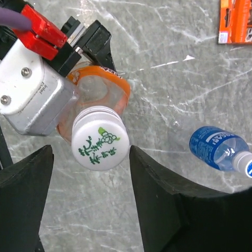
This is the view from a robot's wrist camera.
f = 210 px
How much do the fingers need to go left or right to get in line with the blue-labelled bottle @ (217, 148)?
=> right: 18.5 cm
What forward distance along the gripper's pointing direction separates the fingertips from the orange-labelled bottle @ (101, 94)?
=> 2.3 cm
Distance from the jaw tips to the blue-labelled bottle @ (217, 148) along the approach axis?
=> 9.1 cm
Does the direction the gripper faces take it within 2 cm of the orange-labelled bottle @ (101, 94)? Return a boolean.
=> false
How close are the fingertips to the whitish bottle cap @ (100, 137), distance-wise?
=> 4.9 cm
